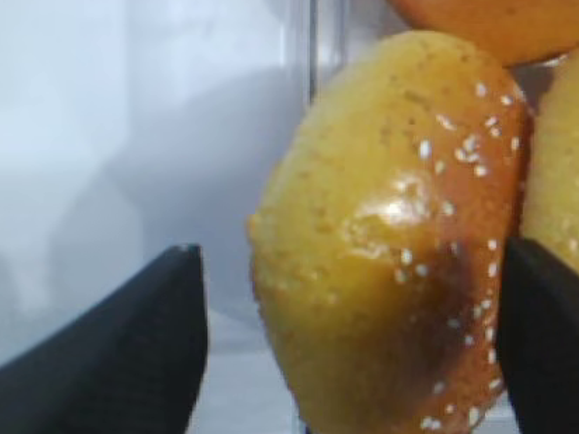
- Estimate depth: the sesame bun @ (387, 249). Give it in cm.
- 11.8 centimeters
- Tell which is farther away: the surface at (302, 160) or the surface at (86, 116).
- the surface at (86, 116)
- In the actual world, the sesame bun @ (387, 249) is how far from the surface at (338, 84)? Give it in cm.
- 3.4 centimeters
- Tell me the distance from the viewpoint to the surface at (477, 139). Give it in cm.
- 12.9 centimeters
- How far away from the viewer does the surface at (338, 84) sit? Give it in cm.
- 13.0 centimeters
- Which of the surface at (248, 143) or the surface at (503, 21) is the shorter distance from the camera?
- the surface at (503, 21)
